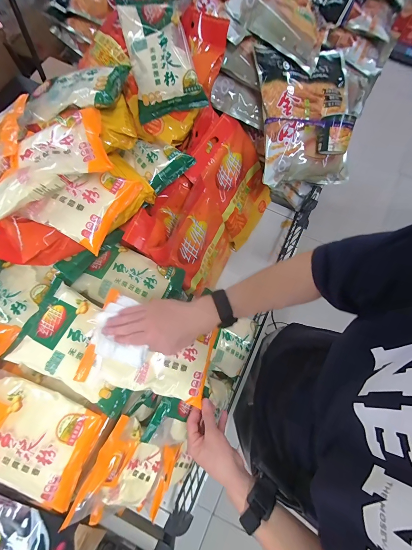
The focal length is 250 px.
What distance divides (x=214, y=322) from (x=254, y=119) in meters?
0.600

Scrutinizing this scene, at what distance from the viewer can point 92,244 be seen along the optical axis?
0.444 meters

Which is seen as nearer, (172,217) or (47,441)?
(47,441)

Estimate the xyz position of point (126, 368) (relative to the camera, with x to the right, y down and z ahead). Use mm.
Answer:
(-141, 165, 445)

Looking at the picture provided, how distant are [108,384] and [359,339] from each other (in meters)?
0.410

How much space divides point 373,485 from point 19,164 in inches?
24.93

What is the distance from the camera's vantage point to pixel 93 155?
1.338 ft

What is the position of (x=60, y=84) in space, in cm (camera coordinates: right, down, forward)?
(-29.1, -37.9, 50.0)

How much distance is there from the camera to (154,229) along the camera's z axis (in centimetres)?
60.8

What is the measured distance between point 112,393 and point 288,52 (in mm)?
910

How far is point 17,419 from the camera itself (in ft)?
1.376

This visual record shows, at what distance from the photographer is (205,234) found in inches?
25.79

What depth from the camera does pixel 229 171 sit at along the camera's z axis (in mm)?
729

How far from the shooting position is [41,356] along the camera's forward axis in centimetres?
43.5

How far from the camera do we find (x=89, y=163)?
1.316ft

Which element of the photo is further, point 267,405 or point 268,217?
point 268,217

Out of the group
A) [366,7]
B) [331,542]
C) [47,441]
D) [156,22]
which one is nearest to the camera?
[331,542]

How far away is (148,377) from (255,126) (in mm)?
704

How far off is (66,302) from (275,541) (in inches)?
19.26

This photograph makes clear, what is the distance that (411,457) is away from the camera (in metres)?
0.211

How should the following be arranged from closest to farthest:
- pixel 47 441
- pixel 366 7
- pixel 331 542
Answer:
pixel 331 542, pixel 47 441, pixel 366 7

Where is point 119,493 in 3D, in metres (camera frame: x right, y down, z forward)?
(-0.163, 0.410, 0.469)
